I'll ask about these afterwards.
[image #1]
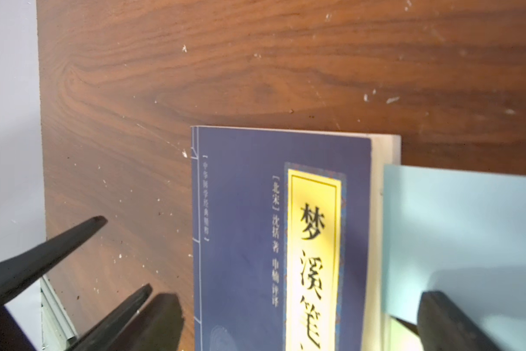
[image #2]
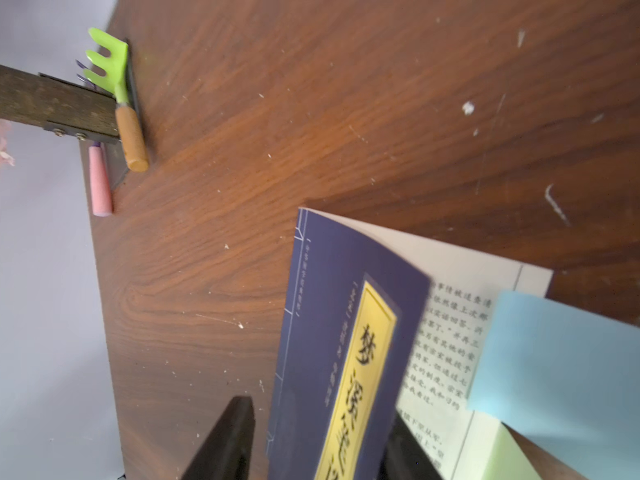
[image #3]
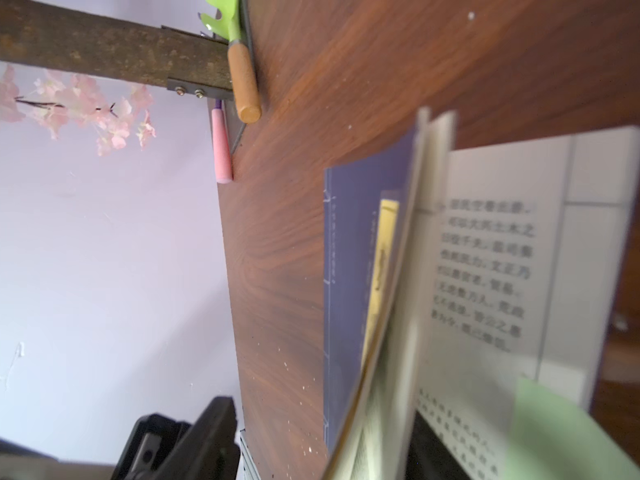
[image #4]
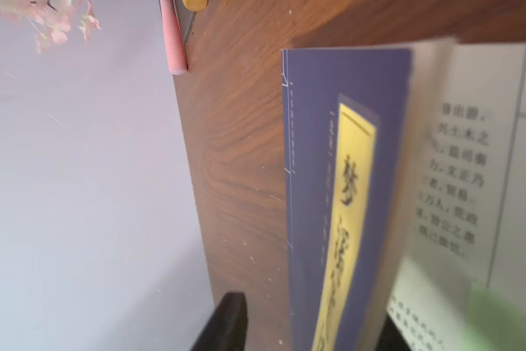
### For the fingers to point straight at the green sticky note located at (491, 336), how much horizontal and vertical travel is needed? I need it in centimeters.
6.2 cm right and 0.3 cm down, then it's aligned.

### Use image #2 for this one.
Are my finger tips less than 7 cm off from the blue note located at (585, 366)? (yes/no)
No

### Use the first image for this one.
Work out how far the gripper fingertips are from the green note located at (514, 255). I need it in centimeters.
Estimated at 7.1 cm.

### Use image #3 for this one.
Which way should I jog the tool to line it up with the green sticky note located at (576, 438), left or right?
From what I can see, right.

